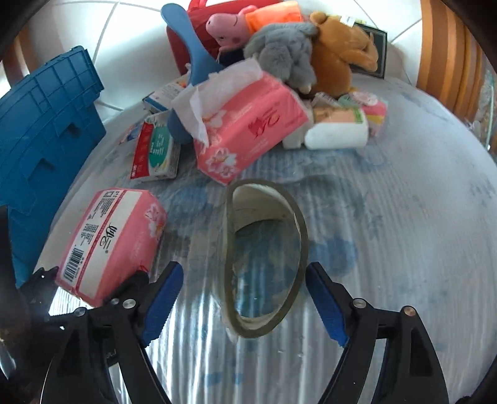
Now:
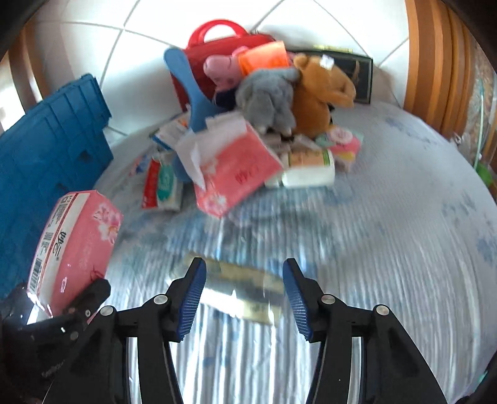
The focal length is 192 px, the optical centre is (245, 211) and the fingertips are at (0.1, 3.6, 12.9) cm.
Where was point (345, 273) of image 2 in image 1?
[389, 252]
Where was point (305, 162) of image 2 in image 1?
[333, 118]
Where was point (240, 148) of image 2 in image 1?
[255, 93]
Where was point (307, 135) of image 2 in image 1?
[328, 94]
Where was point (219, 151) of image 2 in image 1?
[227, 98]
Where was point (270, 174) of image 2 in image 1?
[293, 127]
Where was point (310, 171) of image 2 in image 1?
[340, 127]
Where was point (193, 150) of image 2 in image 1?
[193, 96]
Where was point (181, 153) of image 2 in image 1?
[178, 107]
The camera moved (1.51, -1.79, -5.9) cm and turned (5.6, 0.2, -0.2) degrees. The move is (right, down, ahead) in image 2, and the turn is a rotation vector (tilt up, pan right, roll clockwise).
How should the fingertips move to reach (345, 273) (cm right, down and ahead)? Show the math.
In image 1: (389, 252)
Lens distortion: too large to triangulate
Depth by eye ≈ 18.7 cm
Right of the camera ≈ 11.4 cm
Down from the camera ≈ 6.9 cm
From the fingertips = (right, down, depth) − fingertips = (11.4, 6.9, 18.7) − (0.1, 3.6, 12.9) = (11.3, 3.3, 5.8) cm
Would closing now pinch that exact spot? no
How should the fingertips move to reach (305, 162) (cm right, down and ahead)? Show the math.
In image 1: (333, 118)
Lens distortion: too large to triangulate
Depth by eye ≈ 24.5 cm
Right of the camera ≈ 8.1 cm
Down from the camera ≈ -6.6 cm
From the fingertips = (right, down, depth) − fingertips = (8.1, -6.6, 24.5) − (0.1, 3.6, 12.9) = (8.0, -10.2, 11.6) cm
Would closing now pinch that exact spot? no
